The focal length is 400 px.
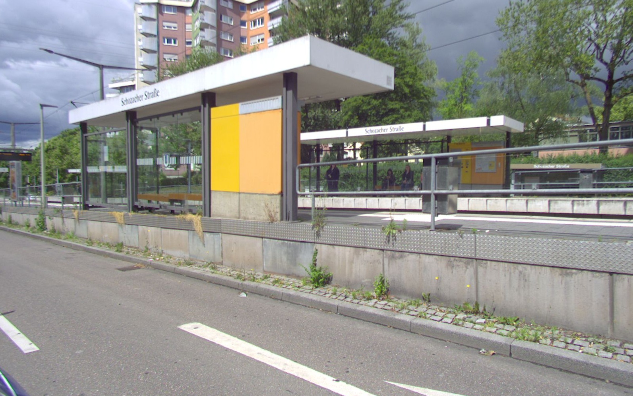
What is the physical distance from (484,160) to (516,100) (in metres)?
22.7

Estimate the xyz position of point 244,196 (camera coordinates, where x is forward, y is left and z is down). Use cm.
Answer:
(702, 127, -3)

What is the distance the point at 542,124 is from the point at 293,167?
3323 cm

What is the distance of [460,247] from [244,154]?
160 inches

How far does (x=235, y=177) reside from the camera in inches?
282

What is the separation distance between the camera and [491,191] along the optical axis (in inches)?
166

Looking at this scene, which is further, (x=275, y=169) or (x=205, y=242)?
(x=205, y=242)

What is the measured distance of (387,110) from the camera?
36.0 meters

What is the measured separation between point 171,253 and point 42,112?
37.5 feet

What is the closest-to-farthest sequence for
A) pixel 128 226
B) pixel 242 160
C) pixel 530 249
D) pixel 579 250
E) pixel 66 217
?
pixel 579 250 → pixel 530 249 → pixel 242 160 → pixel 128 226 → pixel 66 217

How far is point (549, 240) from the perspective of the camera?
3.76 meters

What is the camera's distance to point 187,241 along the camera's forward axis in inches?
325

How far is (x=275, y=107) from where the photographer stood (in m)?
6.37

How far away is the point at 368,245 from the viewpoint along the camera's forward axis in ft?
16.9

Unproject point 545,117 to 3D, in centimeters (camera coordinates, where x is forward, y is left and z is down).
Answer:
(3326, -1948, -667)

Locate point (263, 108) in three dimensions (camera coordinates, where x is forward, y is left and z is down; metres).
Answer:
(6.57, 0.88, -1.45)

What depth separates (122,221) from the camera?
10.4 meters

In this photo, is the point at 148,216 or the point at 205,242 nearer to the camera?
the point at 205,242

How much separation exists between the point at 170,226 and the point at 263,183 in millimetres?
3236

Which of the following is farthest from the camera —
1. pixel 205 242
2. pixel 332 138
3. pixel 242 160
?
pixel 332 138

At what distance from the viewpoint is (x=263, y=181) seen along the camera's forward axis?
21.9 ft

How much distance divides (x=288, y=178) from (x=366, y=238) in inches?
67.6
